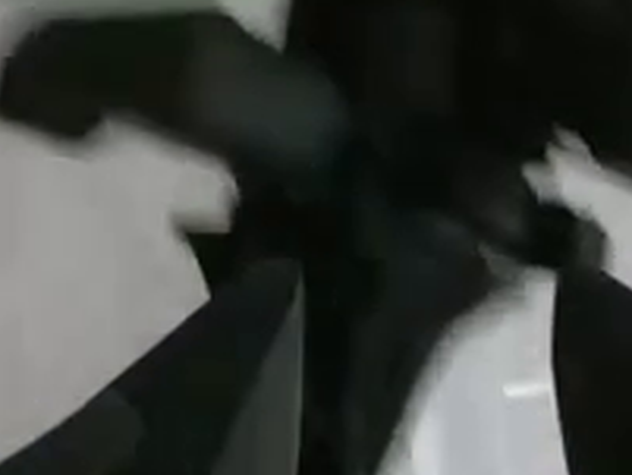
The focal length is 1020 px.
What's the z-distance of pixel 397,419 from the camera? In centimetres, please. 23.5
Now determine: pixel 168,284 or pixel 158,357, which is farther from the camera? pixel 168,284
Tell me how far into the scene pixel 410,473 sits, measured from the camera. In centimetres, please. 44.5
Of pixel 404,316 and pixel 95,265, which has the smaller depth? pixel 404,316
So how far is pixel 168,284 from pixel 404,316? In centimetres, please. 24.1
